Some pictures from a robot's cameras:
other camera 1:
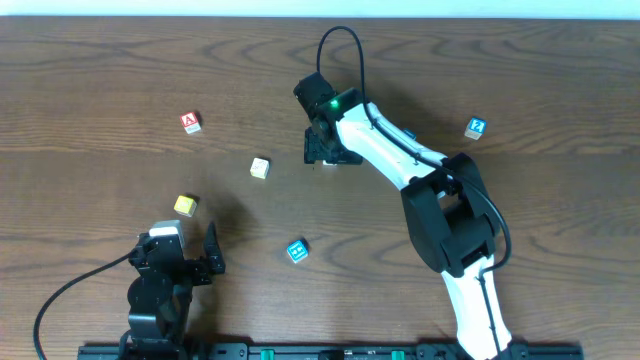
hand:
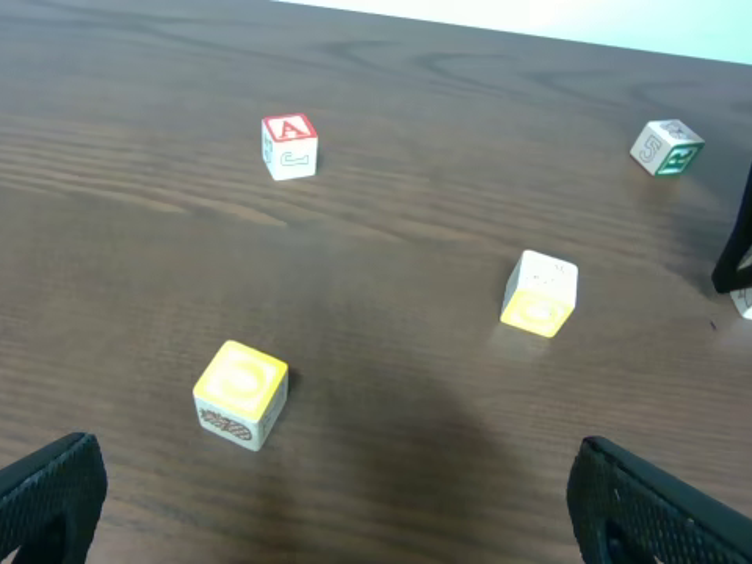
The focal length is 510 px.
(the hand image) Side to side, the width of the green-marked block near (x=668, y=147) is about 0.042 metres.
